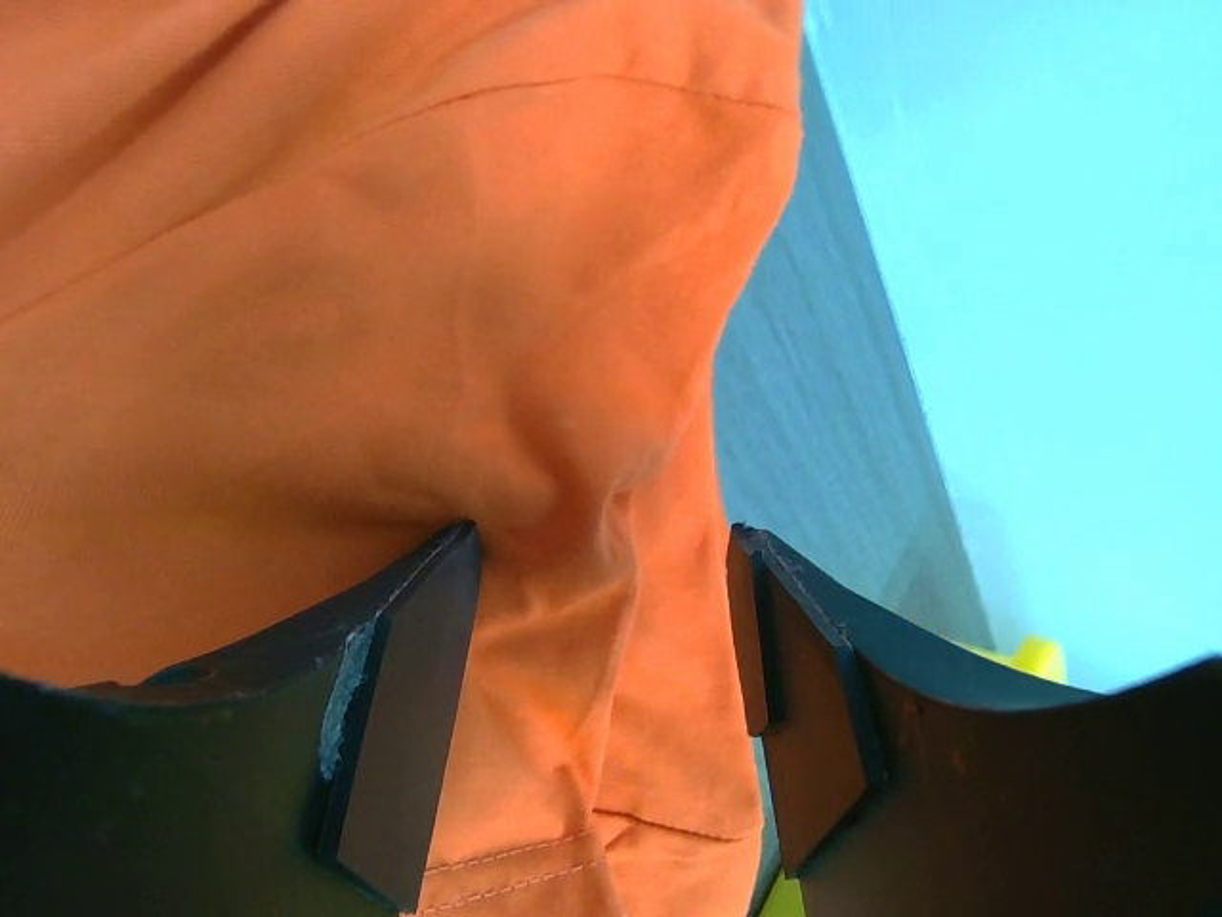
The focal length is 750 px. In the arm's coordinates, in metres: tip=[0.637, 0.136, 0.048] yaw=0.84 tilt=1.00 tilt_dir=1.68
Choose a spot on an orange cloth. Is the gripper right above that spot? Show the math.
Orange cloth: at (367, 272)
Spot straight below the gripper: (559, 535)
Gap right in the picture ~ -0.038 m
Gap up in the picture ~ 0.052 m
Picture right, in the arm's axes = (cos(yaw), sin(yaw)) = (cos(0.84), sin(0.84)) = (0.667, 0.745)
Picture up, in the arm's axes = (-sin(yaw), cos(yaw)) = (-0.745, 0.667)
Move = gap right * picture right + gap up * picture up = -0.038 * (0.667, 0.745) + 0.052 * (-0.745, 0.667) = (-0.064, 0.006) m
Goal = tip + move = (0.637, 0.136) + (-0.064, 0.006) = (0.573, 0.142) m
Length of the move = sqrt((-0.064)**2 + 0.006**2) = 0.064 m
Lined up (within 0.02 m)? 0.064 >= 0.02, so no
